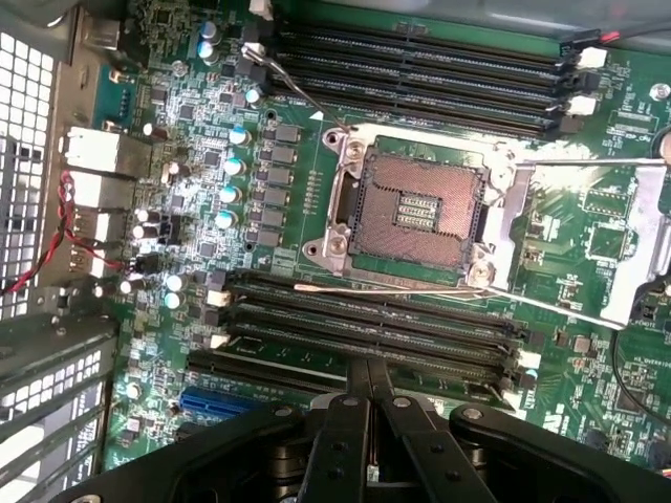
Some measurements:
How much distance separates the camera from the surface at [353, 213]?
The depth at the surface at [353, 213] is 8.0 in.
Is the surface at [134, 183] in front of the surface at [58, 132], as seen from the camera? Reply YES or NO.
NO
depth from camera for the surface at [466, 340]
Relative to the camera, the surface at [466, 340] sits at a depth of 7.9 in.
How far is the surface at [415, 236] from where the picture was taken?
The distance from the camera to the surface at [415, 236] is 7.9 in.
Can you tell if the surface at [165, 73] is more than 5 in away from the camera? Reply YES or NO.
YES
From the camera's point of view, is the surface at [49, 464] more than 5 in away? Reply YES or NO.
YES
